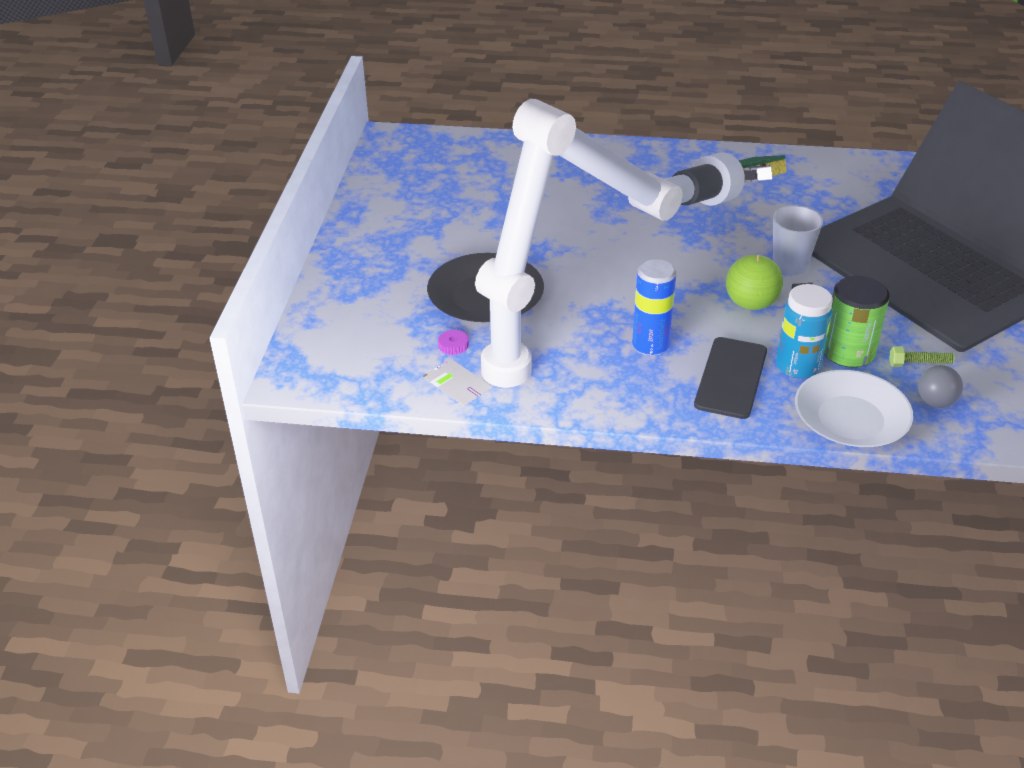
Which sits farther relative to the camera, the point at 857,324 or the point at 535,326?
the point at 535,326

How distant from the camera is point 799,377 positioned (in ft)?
5.45

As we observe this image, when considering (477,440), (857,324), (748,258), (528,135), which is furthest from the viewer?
(477,440)

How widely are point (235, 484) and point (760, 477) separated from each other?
105.8 cm

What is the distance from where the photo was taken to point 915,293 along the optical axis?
1794mm

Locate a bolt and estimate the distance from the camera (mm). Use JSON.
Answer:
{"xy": [919, 357], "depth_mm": 1675}

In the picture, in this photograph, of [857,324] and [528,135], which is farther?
[857,324]

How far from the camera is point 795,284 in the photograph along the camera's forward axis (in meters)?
1.77

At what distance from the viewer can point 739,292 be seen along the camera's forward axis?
68.84 inches

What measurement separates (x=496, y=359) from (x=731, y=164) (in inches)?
19.50

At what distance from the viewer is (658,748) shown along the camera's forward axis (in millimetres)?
1971

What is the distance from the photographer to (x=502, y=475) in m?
2.45

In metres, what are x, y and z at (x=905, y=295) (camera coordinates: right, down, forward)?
(0.583, -0.131, 1.790)

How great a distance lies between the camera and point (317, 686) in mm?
2067

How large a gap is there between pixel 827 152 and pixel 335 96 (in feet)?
2.83

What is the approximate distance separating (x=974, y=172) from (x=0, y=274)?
227.0cm

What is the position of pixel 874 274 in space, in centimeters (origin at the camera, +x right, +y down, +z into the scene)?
(54.9, -16.6, 183.1)

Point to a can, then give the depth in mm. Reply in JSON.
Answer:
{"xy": [856, 321], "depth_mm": 1628}

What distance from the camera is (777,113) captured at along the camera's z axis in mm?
3572
